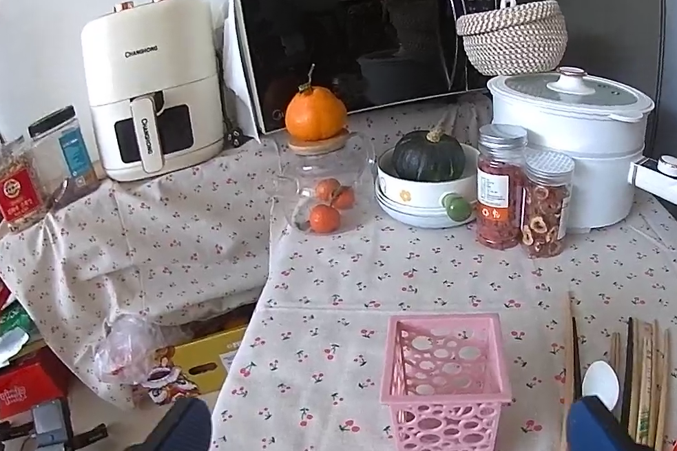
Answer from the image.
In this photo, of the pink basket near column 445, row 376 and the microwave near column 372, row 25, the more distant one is the microwave.
